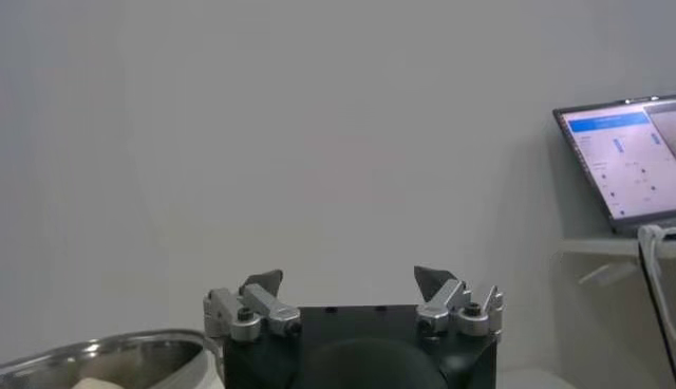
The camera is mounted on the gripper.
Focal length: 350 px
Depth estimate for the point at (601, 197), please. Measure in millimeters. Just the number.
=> 611
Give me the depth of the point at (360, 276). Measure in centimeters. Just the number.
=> 65.2
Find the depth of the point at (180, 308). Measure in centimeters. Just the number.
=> 62.3
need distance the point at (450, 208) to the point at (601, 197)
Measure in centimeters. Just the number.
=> 25.9
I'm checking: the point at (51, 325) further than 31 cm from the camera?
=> yep
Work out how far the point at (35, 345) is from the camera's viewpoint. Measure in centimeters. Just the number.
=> 60.2
